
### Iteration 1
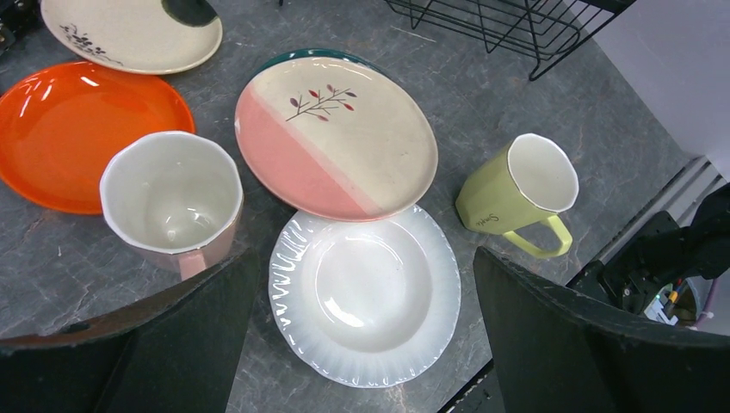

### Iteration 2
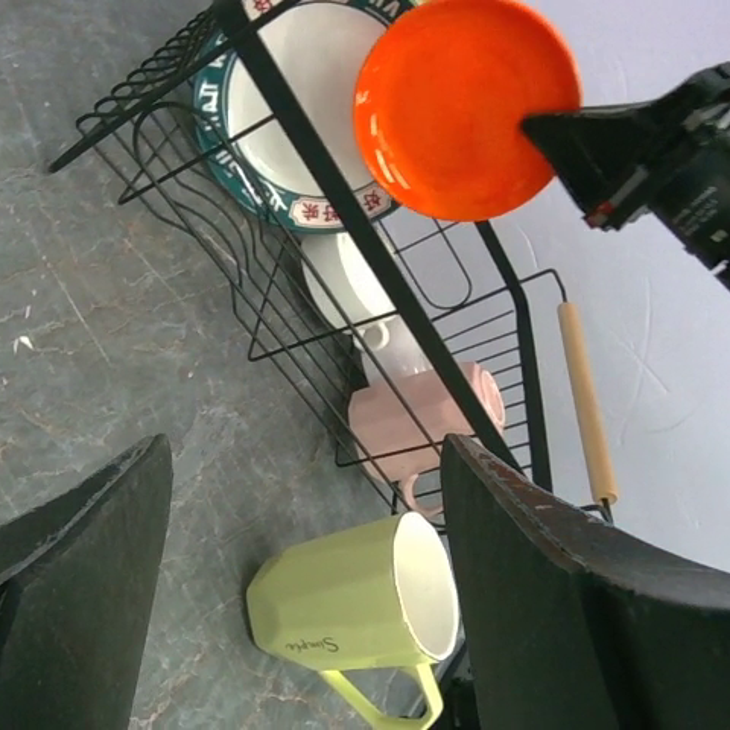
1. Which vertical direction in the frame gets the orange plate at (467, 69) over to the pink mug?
Down
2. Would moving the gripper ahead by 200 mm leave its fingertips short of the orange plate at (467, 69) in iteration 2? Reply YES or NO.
YES
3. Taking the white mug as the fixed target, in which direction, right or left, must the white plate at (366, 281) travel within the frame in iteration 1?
Left
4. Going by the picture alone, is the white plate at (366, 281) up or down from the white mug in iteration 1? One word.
Down
